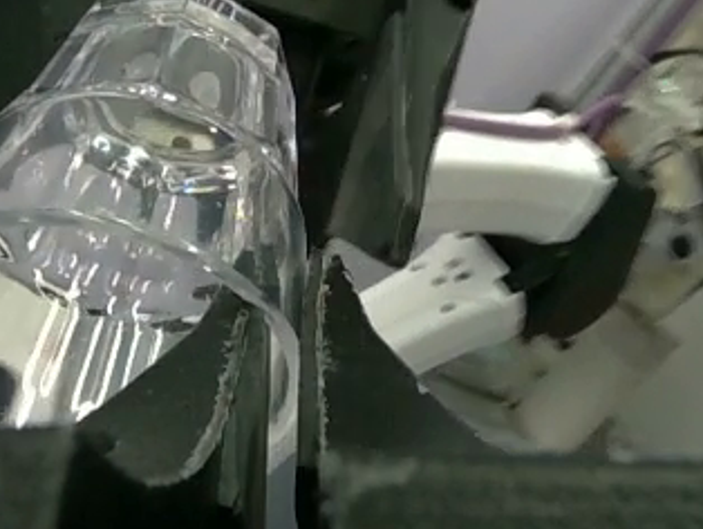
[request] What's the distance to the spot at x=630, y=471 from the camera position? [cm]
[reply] Maybe 3.6 cm.
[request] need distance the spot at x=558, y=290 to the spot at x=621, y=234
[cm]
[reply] I'd say 4.9 cm.
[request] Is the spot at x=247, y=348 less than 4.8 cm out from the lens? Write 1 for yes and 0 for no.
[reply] 0
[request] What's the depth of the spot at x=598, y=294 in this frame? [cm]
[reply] I'd say 53.0 cm.
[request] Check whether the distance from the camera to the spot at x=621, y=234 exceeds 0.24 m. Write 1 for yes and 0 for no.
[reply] 1
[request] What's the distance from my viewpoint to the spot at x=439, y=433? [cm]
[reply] Roughly 8.1 cm.
